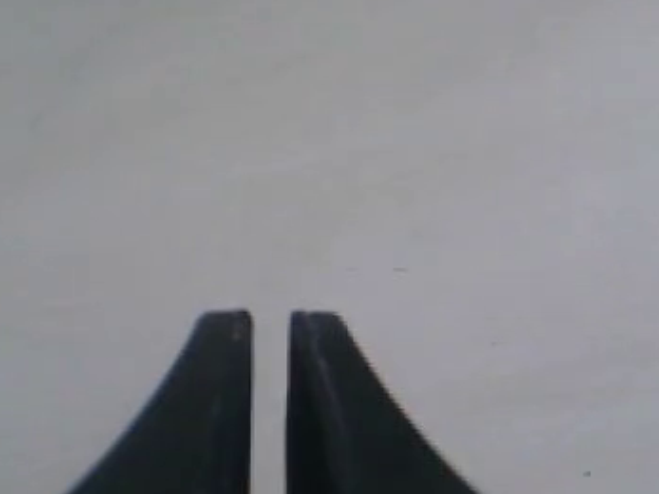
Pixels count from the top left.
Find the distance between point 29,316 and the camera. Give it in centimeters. 36.8cm
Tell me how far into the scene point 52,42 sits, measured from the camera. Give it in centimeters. 35.0cm
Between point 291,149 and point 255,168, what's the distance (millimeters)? 15mm
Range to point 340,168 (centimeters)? 34.1cm
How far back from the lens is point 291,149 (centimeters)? 34.2cm
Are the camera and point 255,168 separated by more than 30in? no
